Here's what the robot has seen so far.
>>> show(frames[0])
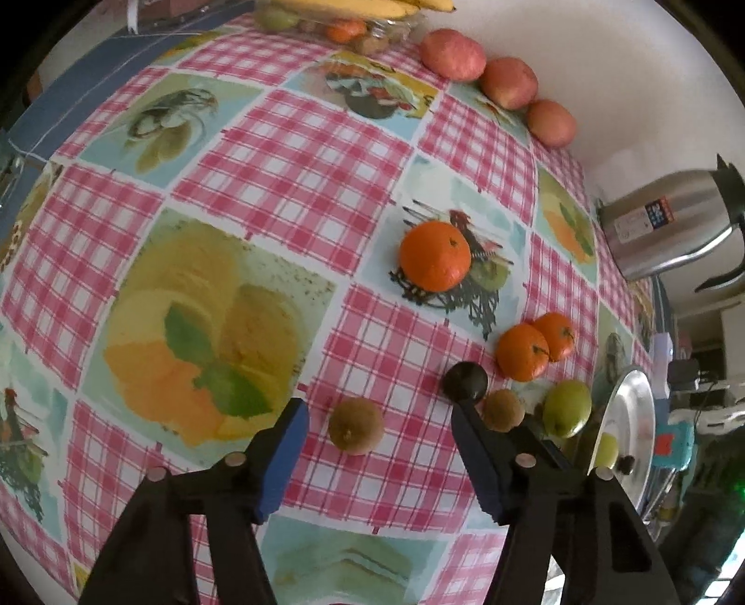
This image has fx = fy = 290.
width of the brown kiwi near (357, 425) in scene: 2.5 cm
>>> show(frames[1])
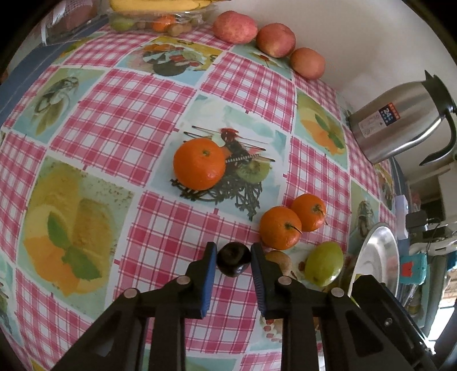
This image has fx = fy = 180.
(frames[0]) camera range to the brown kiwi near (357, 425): 11.9 cm
